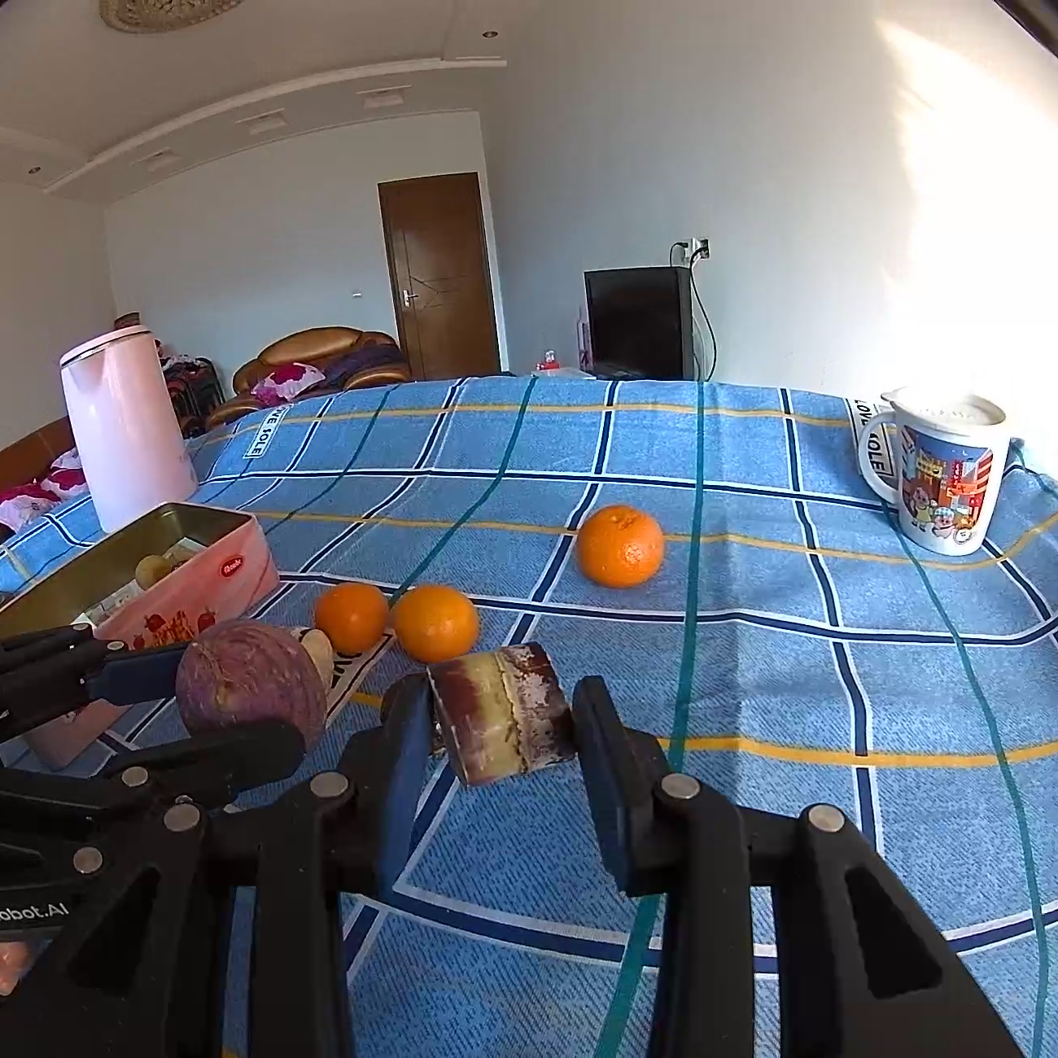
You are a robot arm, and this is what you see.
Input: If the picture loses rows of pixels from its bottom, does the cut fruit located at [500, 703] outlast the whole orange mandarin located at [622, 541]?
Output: No.
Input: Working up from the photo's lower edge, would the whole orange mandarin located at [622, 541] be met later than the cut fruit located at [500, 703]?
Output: Yes.
